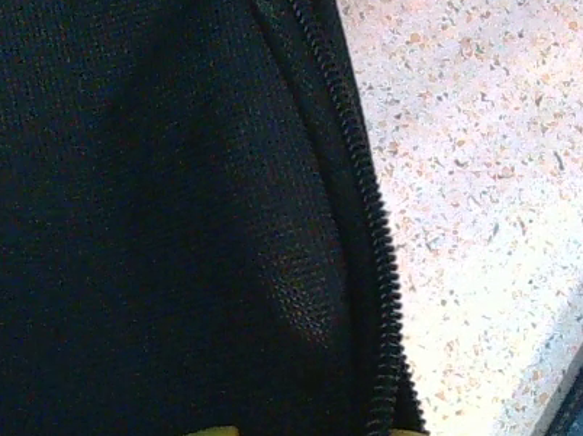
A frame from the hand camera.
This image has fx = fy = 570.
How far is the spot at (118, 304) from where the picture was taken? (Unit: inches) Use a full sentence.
The camera is separated from the spot at (118, 304) by 5.2 inches.
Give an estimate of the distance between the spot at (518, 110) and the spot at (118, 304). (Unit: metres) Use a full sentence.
The actual distance between the spot at (518, 110) and the spot at (118, 304) is close to 0.160 metres.
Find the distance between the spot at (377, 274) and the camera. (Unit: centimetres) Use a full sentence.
From where the picture was taken, the spot at (377, 274) is about 10.9 centimetres away.
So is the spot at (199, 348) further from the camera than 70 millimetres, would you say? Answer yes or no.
Yes
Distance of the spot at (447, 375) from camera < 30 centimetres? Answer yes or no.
Yes
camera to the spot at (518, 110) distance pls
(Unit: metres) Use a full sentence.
In camera coordinates, the spot at (518, 110) has a depth of 0.211 metres.
